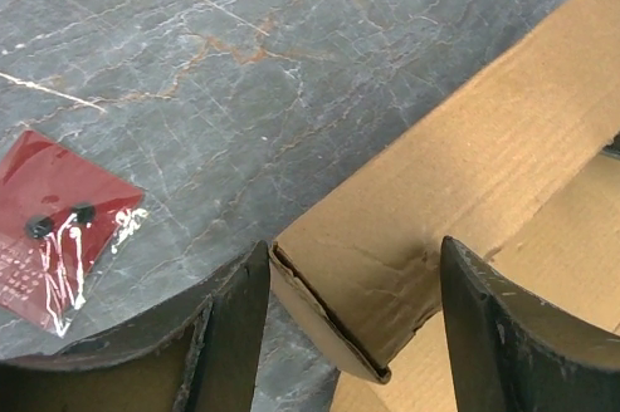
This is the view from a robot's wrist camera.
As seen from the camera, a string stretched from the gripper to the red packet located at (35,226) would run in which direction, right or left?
left
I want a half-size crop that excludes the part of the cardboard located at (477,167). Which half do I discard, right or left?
right
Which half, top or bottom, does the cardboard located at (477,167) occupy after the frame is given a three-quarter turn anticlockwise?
bottom
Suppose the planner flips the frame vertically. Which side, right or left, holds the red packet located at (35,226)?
left
